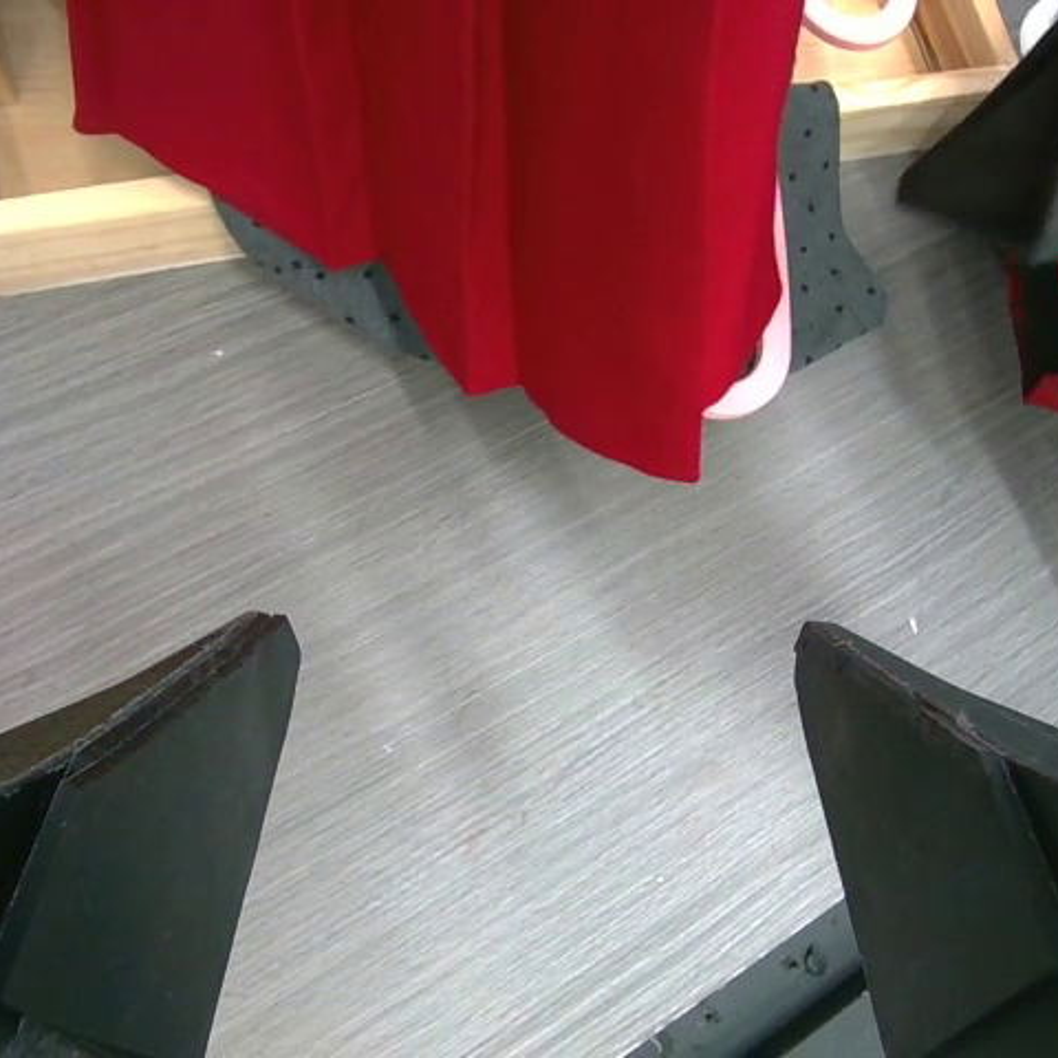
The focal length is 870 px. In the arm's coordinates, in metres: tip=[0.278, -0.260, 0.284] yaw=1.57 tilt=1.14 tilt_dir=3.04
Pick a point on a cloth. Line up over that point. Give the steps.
Cloth: at (552, 166)
Going straight down, the gripper lands at: (420, 715)
Offset right in the picture ~ 0.019 m
Offset up in the picture ~ 0.157 m
Picture right, in the arm's axes = (cos(yaw), sin(yaw)) = (cos(1.57), sin(1.57)) = (0.001, 1.000)
Picture up, in the arm's axes = (-sin(yaw), cos(yaw)) = (-1.000, 0.001)
Move = offset right * picture right + offset up * picture up = 0.019 * (0.001, 1.000) + 0.157 * (-1.000, 0.001) = (-0.157, 0.019) m
Goal = tip + move = (0.278, -0.260) + (-0.157, 0.019) = (0.121, -0.241) m
Distance to move = sqrt((-0.157)**2 + 0.019**2) = 0.158 m
Lined up before moving (within 0.02 m)? 0.158 >= 0.02, so no
